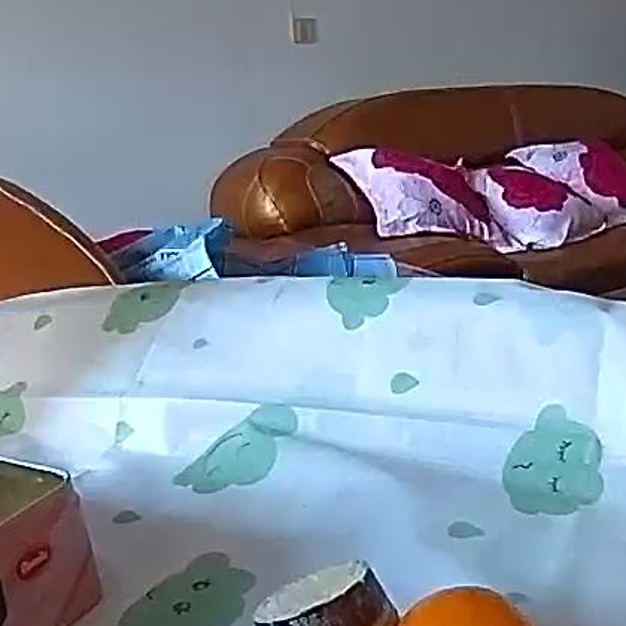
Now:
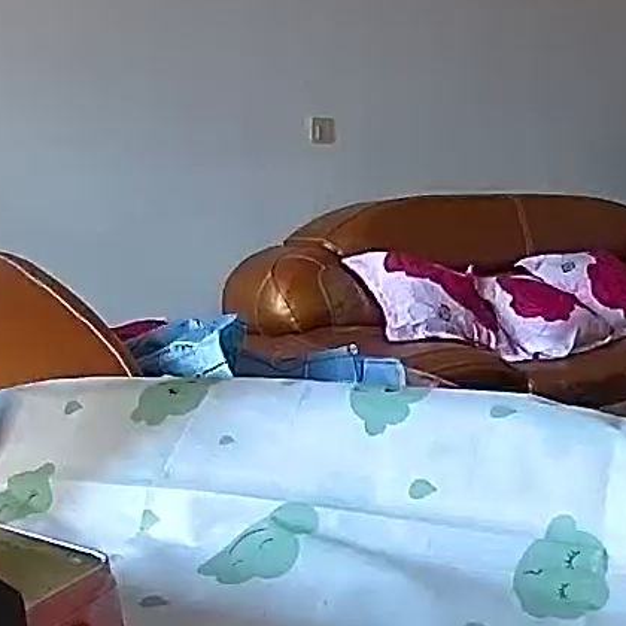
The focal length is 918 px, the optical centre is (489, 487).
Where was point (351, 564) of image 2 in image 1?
[330, 464]
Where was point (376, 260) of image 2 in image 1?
[364, 157]
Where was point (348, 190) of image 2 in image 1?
[333, 89]
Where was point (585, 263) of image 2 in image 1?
[577, 152]
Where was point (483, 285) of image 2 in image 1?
[473, 177]
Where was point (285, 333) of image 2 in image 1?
[274, 234]
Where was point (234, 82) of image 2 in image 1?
out of view
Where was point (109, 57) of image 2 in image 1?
out of view
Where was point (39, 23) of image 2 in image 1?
out of view
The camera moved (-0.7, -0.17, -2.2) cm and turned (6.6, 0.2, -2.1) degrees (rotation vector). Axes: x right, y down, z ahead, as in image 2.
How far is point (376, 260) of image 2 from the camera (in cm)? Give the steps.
In image 1: (364, 157)
Lens distortion: too large to triangulate
Estimated depth ≈ 263.9 cm
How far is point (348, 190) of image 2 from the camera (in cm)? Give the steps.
In image 1: (333, 89)
Lens distortion: too large to triangulate
Estimated depth ≈ 302.3 cm
